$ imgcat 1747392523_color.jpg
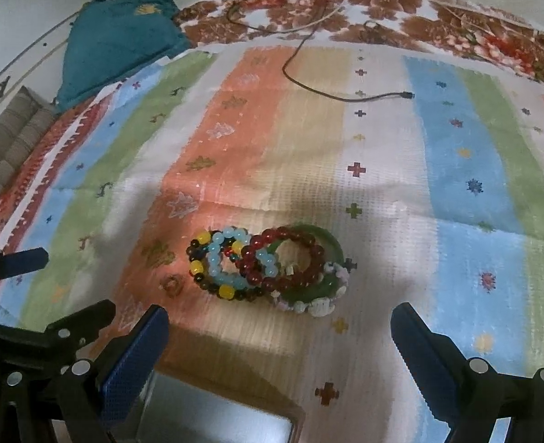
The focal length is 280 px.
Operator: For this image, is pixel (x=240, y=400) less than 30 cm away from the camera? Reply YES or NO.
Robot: YES
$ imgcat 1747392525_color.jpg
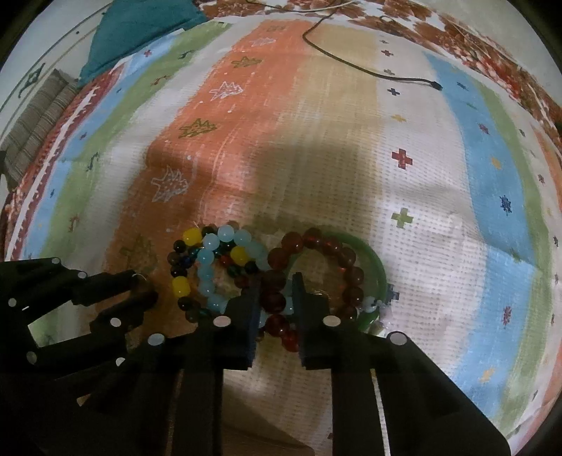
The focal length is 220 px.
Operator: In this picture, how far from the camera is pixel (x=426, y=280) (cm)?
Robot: 12.5 cm
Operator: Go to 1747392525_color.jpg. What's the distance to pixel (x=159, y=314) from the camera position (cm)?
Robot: 13.2 cm
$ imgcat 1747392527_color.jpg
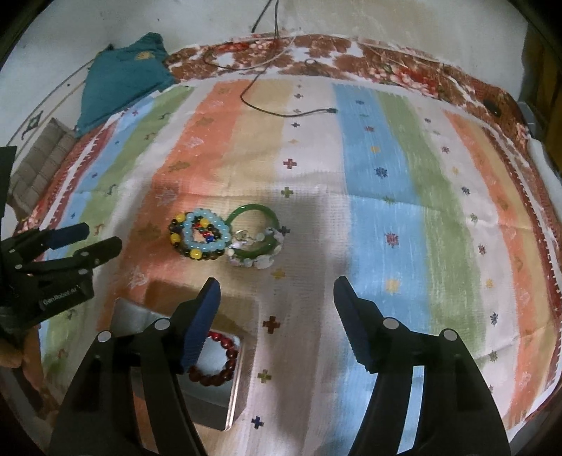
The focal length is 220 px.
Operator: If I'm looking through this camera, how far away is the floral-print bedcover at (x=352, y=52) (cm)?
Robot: 53.2 cm
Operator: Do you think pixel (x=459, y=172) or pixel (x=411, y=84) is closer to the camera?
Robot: pixel (x=459, y=172)
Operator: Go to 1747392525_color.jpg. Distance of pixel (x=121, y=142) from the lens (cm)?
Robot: 18.7 cm
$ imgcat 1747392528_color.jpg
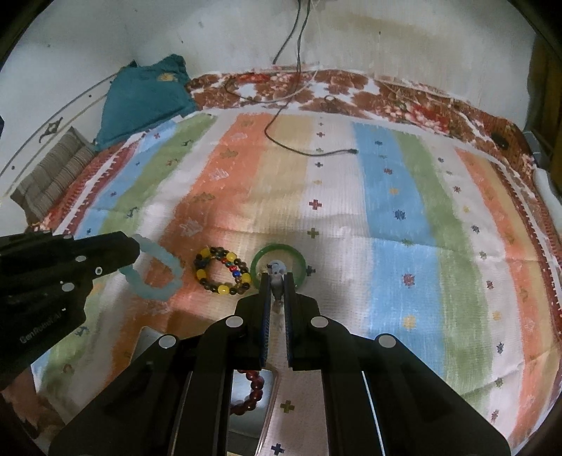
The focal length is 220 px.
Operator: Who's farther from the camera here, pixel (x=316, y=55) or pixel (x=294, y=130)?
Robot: pixel (x=316, y=55)
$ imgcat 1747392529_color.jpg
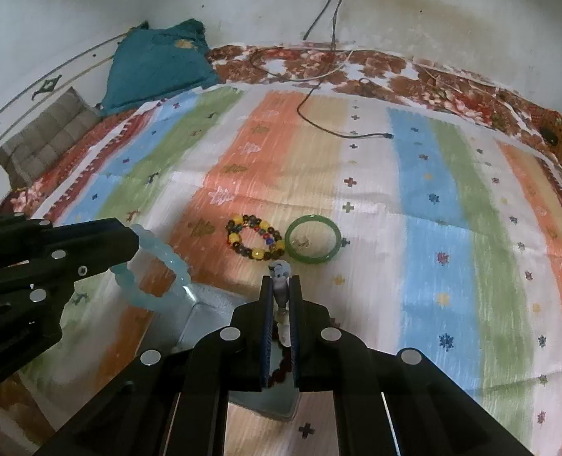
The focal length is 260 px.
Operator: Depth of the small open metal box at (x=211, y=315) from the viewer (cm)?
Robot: 25.6 cm
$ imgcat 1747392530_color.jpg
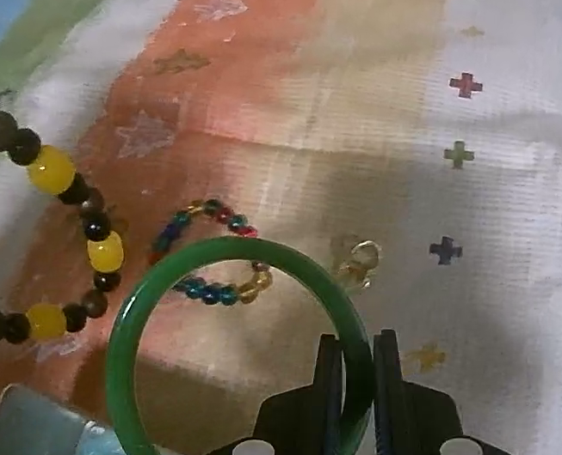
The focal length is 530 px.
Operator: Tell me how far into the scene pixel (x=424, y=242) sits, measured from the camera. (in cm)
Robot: 25.8 cm
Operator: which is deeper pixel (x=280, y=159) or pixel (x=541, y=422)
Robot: pixel (x=280, y=159)
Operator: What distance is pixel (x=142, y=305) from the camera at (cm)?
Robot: 13.4 cm
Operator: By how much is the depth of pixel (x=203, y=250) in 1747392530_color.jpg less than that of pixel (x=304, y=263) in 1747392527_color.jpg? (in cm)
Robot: 11.0 cm
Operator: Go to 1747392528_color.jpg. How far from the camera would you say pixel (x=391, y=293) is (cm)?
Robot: 24.3 cm
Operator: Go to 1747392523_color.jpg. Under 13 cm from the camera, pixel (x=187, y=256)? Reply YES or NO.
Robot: NO
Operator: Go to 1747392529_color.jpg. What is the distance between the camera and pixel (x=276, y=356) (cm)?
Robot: 22.2 cm
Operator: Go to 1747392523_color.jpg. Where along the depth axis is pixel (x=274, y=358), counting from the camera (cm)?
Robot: 21.2 cm
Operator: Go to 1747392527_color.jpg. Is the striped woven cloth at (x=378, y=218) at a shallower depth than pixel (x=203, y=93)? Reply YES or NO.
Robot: YES
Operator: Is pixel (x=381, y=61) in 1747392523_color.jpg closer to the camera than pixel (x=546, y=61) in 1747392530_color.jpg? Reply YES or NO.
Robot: NO
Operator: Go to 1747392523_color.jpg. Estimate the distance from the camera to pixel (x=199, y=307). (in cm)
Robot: 24.5 cm
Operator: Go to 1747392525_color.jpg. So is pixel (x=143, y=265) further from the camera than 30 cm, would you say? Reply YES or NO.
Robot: NO
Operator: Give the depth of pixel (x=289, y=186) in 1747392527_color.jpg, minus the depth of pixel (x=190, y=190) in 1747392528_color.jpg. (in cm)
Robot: -7.7 cm
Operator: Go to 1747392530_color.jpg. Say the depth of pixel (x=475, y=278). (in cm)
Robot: 24.3 cm
